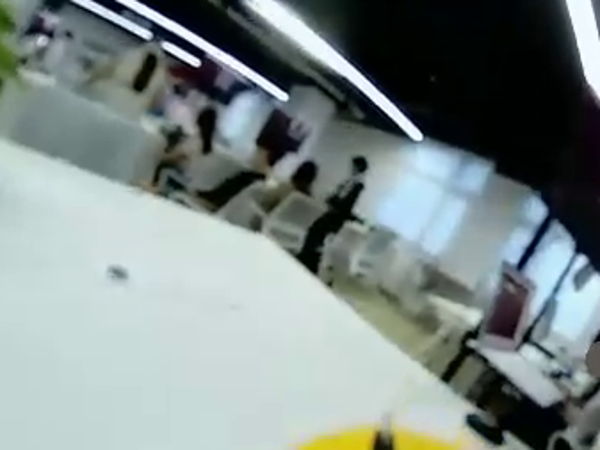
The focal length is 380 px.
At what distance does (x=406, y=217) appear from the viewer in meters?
5.169

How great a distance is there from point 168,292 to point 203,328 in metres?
0.096

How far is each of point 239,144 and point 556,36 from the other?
4521 millimetres

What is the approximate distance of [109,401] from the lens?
0.303 m

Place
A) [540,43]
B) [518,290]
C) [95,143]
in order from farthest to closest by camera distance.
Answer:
[540,43] > [95,143] > [518,290]

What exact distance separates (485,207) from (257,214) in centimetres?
311.5

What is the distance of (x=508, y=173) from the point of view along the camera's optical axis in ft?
14.629

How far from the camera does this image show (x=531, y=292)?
980 mm

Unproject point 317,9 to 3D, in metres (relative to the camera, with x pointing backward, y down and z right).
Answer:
(-3.802, -2.482, 0.072)

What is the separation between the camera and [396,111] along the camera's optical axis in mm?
5100

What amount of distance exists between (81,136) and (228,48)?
16.616 feet

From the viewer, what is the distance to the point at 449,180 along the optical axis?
498.0cm

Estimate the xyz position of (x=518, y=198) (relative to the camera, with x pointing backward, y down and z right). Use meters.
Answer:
(-4.270, -0.396, 2.831)

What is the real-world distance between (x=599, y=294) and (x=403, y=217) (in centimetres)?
289.3

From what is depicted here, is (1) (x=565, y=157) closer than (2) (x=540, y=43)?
Yes

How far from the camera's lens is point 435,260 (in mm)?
4706

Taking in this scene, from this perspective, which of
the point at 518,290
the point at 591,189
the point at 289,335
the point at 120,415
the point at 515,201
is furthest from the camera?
the point at 515,201

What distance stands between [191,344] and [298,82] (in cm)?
605.4

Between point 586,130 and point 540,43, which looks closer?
point 586,130

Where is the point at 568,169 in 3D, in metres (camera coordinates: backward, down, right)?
(-0.708, -0.146, 0.623)

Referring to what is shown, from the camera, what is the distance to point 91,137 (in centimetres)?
101.0

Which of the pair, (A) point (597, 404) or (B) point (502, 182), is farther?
(B) point (502, 182)

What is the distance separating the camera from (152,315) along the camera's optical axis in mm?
496
